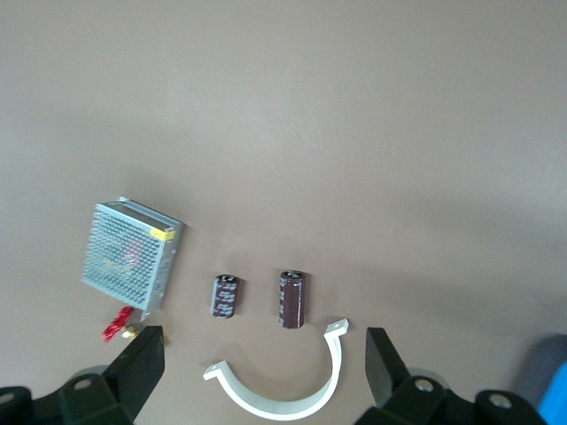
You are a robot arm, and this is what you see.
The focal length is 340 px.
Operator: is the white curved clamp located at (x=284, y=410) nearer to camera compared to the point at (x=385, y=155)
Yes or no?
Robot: No
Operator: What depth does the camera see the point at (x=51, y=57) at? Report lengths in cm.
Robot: The depth is 44.9 centimeters.
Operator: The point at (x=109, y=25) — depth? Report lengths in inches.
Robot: The camera is 16.7 inches from the point at (x=109, y=25).
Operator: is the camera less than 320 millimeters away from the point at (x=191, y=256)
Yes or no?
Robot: No
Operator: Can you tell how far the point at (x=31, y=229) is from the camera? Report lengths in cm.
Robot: The depth is 50.1 centimeters.
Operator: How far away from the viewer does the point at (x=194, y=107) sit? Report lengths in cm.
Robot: 41.3 centimeters or so.
